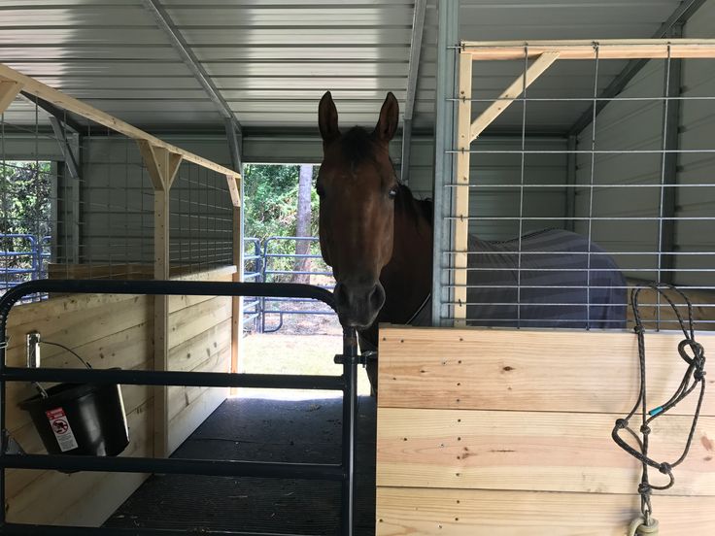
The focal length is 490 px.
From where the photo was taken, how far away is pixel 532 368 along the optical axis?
1.32m

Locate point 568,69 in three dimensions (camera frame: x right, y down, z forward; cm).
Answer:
(189, -177, 438)

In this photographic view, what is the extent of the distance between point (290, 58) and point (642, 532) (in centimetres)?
424

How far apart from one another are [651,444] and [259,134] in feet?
17.8

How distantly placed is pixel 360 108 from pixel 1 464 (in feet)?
15.2

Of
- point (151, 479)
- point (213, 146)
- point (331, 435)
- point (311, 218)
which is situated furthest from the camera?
point (311, 218)

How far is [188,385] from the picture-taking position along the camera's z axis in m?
1.36

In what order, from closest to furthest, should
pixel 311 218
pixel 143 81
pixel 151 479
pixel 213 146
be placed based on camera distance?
pixel 151 479
pixel 143 81
pixel 213 146
pixel 311 218

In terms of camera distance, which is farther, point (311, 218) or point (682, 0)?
point (311, 218)

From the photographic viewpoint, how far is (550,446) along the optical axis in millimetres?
1310

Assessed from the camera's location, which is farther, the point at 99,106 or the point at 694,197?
the point at 99,106

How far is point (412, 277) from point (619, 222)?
3706mm

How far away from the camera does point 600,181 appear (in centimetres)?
518

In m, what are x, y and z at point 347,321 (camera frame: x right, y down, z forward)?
(-0.03, 0.15, 1.38)

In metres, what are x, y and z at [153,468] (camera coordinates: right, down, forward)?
(-0.56, 0.55, 1.34)

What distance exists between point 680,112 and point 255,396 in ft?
14.6

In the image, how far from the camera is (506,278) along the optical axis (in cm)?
202

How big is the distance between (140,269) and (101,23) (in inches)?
79.3

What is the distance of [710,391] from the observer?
1292 mm

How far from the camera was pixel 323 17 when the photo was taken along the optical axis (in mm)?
3809

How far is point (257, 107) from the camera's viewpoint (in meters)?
5.32

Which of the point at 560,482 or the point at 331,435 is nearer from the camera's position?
the point at 560,482

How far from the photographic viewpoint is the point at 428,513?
1.32 metres
